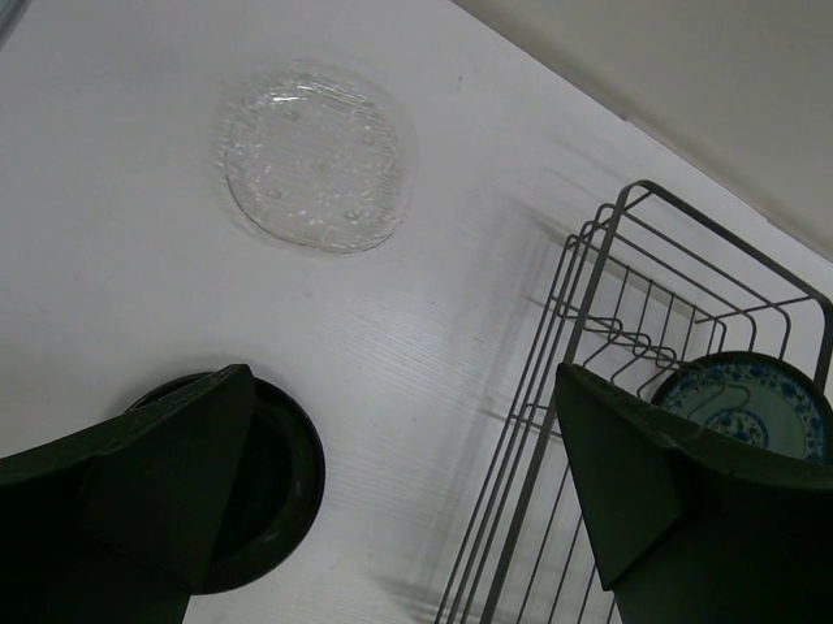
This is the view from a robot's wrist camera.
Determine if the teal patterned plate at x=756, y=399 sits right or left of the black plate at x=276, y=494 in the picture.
right

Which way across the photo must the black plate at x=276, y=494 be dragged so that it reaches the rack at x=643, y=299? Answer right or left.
right

